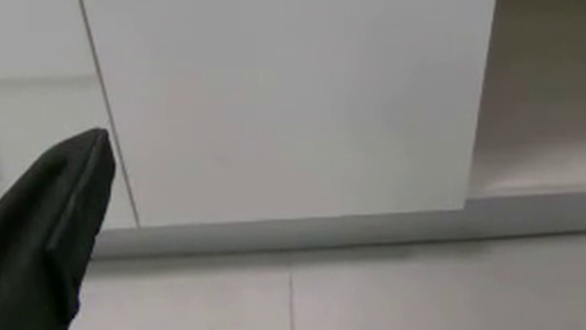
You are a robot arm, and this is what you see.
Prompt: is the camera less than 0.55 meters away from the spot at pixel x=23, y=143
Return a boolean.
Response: False

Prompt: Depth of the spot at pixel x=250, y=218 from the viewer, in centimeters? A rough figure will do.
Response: 84 centimeters

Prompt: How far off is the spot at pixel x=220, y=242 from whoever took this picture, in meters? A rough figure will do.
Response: 0.95 meters

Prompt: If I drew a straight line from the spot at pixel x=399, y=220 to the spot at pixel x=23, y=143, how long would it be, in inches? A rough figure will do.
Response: 17 inches

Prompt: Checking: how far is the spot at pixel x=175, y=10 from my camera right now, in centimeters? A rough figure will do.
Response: 69 centimeters

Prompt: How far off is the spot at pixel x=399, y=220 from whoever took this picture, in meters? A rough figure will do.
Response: 0.92 meters

